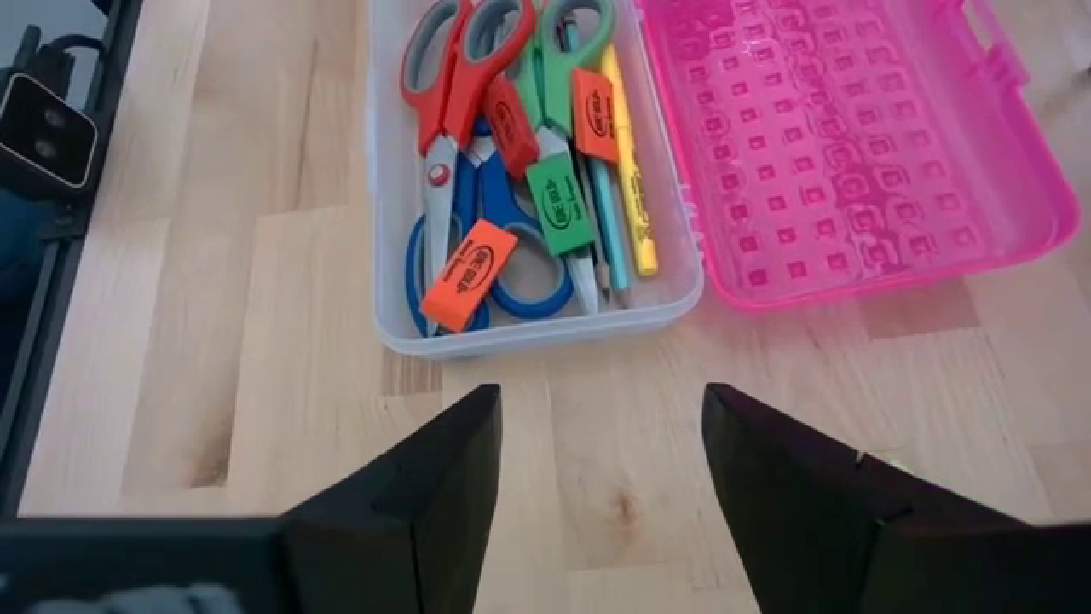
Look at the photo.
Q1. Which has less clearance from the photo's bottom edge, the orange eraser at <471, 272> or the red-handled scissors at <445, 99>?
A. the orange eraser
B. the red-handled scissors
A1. A.

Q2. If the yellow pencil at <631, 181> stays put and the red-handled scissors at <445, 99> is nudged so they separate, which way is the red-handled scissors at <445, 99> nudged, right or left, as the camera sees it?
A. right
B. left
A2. B.

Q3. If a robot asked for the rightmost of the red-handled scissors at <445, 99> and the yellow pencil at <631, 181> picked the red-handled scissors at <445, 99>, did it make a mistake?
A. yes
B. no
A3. A.

